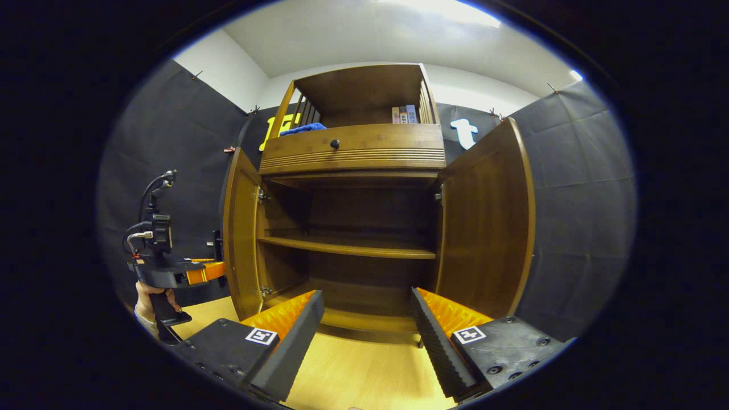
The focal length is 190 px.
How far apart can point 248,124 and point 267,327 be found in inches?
58.43

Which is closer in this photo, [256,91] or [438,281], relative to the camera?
[438,281]

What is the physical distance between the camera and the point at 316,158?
47.6cm

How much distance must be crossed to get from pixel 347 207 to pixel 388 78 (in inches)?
28.51

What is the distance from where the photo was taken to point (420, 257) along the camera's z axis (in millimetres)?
419

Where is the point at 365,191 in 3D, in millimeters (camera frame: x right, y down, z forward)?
(-2, -97, 850)

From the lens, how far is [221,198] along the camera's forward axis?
2.829ft

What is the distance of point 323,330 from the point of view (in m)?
0.514

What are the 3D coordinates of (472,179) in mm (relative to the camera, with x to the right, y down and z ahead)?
(171, -54, 252)

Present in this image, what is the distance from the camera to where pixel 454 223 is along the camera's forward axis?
33.1cm

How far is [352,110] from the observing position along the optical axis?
0.907 meters

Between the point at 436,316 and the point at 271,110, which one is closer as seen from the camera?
the point at 436,316

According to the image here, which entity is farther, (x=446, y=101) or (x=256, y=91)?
(x=256, y=91)

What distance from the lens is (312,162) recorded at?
0.476m

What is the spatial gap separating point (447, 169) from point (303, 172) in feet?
1.235

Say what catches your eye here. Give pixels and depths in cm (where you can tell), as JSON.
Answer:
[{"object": "pale yellow wood-grain floor", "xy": [364, 370]}, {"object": "blue cloth", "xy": [301, 128], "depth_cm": 55.4}, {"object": "dark brown wooden shoe cabinet", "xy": [353, 154], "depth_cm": 45.9}]

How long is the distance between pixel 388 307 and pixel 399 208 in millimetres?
491

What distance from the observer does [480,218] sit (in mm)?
227
